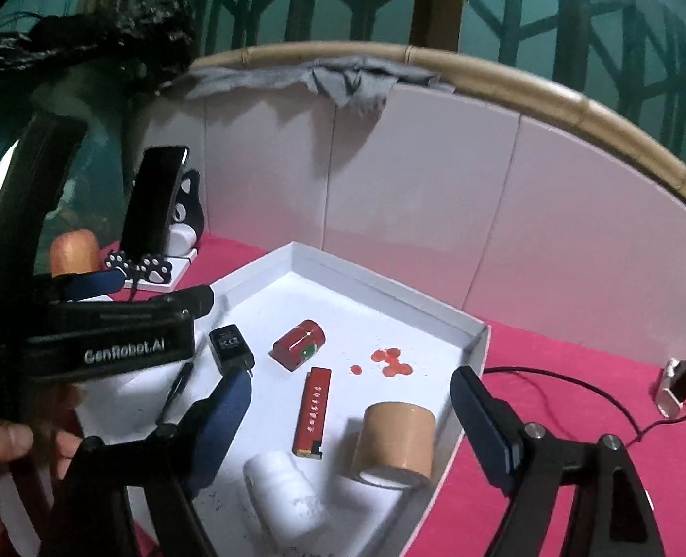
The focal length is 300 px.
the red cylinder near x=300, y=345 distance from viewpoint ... 24.5 cm
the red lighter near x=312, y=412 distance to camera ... 20.6 cm
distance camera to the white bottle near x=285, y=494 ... 13.1 cm
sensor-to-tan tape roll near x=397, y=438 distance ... 15.8 cm
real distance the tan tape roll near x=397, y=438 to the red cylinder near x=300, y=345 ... 11.8 cm
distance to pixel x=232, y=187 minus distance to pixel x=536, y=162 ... 13.7 cm
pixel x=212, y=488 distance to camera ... 15.2 cm
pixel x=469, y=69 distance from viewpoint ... 24.8 cm
